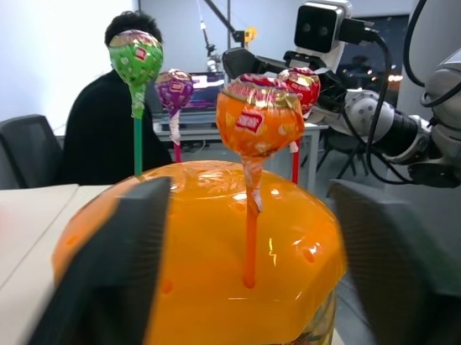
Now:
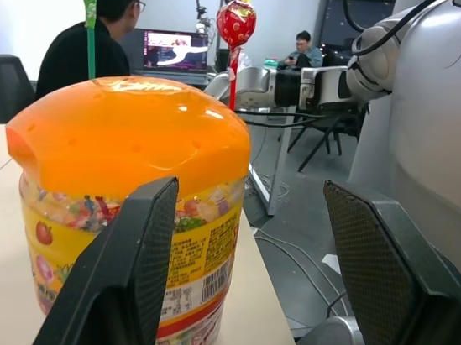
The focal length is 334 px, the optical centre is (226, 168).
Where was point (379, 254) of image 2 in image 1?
on the gripper
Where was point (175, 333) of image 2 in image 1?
out of view
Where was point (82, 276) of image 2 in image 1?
on the gripper
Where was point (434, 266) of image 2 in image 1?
on the gripper
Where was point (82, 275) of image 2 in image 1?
on the gripper
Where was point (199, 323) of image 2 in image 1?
out of view
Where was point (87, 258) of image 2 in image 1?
on the gripper
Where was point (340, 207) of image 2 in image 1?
on the gripper
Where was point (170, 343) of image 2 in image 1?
out of view
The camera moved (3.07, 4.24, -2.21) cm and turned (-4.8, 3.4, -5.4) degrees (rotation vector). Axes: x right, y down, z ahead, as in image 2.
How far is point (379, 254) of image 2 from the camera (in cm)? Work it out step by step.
In image 1: it moves with the camera, so can't triangulate
Depth ≈ 6.9 cm
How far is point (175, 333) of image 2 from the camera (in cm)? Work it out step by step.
In image 1: out of view, so can't triangulate
Depth ≈ 20.1 cm
